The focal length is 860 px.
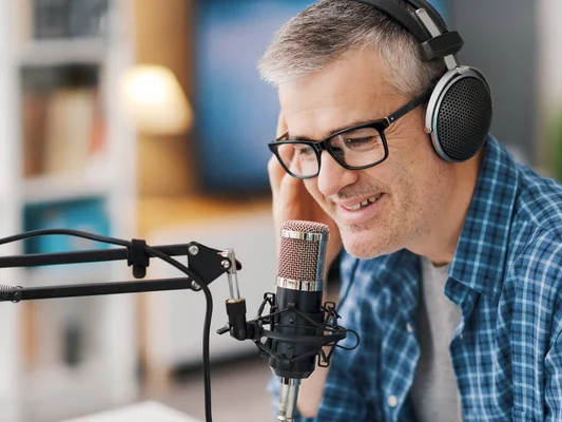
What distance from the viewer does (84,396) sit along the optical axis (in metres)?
3.17

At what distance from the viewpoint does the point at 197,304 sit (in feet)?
10.9

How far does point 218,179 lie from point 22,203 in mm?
981

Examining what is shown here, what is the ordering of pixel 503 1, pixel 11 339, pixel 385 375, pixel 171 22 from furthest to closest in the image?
pixel 503 1, pixel 171 22, pixel 11 339, pixel 385 375

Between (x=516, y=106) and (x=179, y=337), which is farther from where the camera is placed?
(x=516, y=106)

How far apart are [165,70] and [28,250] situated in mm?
900

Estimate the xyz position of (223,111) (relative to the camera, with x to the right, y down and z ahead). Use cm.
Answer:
(-25, -42, 365)

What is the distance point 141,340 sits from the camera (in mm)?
3412

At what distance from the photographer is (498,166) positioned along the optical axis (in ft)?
4.40

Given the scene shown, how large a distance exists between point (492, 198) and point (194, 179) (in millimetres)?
2553

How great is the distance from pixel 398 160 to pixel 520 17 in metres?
3.71

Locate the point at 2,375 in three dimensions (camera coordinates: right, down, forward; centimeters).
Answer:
(-93, 55, 289)

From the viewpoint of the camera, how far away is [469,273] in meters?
1.29

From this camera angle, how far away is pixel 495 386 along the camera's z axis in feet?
4.15

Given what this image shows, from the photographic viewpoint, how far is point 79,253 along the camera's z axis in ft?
2.96

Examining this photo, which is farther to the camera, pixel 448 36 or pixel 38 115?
pixel 38 115

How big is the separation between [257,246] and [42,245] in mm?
871

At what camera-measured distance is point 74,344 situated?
323 cm

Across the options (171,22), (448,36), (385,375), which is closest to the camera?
(448,36)

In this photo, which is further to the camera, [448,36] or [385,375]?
[385,375]

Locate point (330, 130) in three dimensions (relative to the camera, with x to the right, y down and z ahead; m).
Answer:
(0.07, -0.11, 1.18)

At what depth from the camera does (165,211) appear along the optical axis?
3514 millimetres

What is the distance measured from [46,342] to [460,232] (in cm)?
219
